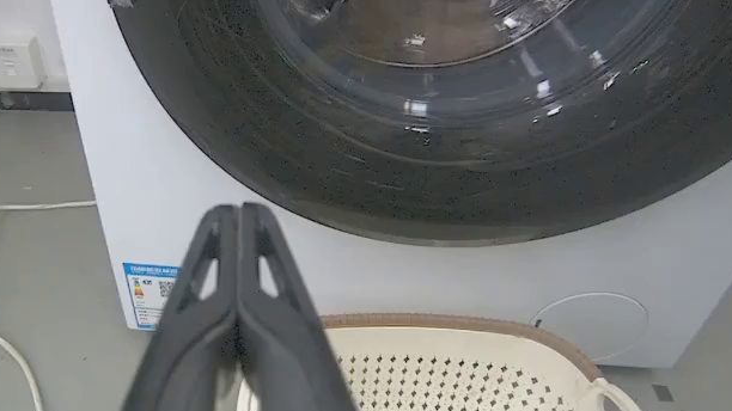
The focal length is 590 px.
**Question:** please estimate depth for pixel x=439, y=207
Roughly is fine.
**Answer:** Around 50 cm.

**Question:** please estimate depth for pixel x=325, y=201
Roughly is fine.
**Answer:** Around 50 cm.

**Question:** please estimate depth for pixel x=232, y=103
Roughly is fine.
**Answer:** Around 45 cm.

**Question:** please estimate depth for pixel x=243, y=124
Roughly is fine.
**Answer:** Around 46 cm.

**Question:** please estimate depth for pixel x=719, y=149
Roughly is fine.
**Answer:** Around 46 cm.

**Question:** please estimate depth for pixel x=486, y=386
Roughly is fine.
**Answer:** Around 61 cm.

